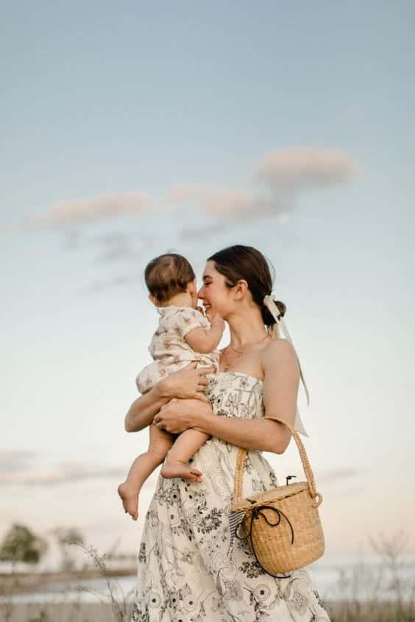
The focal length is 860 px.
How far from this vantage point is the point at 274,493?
338 cm

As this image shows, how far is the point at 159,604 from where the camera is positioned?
3758 mm

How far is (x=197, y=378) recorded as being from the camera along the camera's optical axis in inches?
158

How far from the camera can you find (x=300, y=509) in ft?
11.1

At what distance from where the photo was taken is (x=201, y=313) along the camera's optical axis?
178 inches

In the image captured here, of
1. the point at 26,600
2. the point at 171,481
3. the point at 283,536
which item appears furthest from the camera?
the point at 26,600

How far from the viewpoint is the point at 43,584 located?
19.8 feet

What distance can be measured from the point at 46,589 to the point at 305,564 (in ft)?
10.7

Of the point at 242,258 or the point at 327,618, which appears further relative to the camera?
the point at 242,258

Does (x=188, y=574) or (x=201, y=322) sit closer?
(x=188, y=574)

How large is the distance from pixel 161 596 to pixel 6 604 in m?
2.15

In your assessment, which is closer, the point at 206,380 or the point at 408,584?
the point at 206,380

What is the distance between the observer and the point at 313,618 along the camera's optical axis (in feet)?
11.6

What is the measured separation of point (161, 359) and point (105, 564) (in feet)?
4.11

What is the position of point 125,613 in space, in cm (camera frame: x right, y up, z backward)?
(-47, -173, -489)

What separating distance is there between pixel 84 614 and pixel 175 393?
11.2ft

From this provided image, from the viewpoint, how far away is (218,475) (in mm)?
3811

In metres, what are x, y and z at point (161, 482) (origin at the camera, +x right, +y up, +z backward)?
(-0.21, -0.80, -3.99)

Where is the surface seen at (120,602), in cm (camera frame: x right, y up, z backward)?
(-51, -170, -499)

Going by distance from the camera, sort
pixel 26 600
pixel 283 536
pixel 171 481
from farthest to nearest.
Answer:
pixel 26 600 > pixel 171 481 > pixel 283 536

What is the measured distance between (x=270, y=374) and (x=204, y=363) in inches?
23.7

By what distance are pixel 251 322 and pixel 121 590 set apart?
1830mm

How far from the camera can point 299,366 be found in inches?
157
